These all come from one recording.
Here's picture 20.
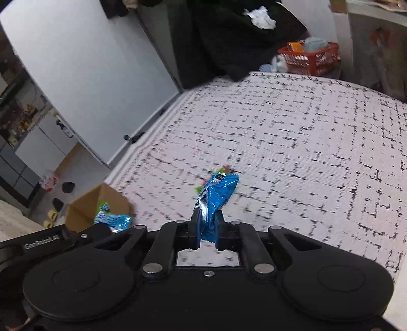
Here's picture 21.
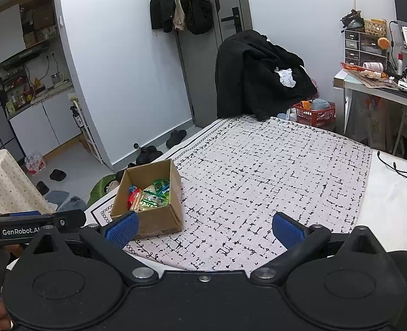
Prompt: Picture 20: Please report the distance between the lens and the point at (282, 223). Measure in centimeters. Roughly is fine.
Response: That's 24 centimetres.

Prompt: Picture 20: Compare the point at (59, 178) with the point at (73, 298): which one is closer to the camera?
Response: The point at (73, 298) is closer to the camera.

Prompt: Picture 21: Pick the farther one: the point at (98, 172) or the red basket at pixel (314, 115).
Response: The point at (98, 172) lies farther out.

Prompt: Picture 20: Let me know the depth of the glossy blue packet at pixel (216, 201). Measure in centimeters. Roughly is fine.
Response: The depth is 14 centimetres.

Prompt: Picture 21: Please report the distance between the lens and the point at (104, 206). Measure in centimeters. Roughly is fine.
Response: It's about 61 centimetres away.

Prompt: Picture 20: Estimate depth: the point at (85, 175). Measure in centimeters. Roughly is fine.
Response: Close to 159 centimetres.

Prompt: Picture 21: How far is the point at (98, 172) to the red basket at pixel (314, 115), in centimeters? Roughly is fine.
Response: Estimated: 167 centimetres.

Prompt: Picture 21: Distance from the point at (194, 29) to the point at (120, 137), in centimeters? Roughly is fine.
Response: Straight line: 102 centimetres.

